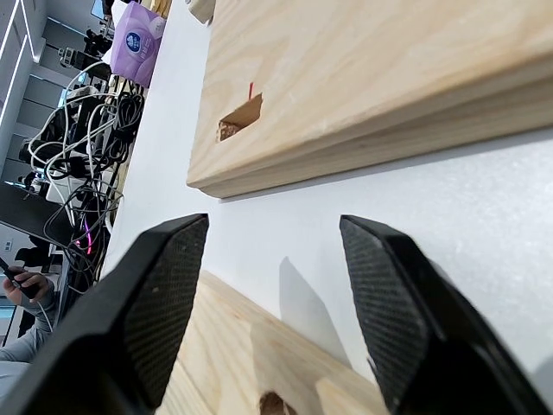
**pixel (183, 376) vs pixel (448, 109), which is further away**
Pixel (183, 376).

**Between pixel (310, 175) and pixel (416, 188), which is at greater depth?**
Pixel (310, 175), by depth.

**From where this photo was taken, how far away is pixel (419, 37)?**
6.5 cm from the camera.

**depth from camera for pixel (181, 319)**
8.0 cm, roughly.

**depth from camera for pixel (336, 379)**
I'd say 8.0 cm.

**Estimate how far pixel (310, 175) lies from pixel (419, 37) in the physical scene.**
Looks like 6.0 cm.

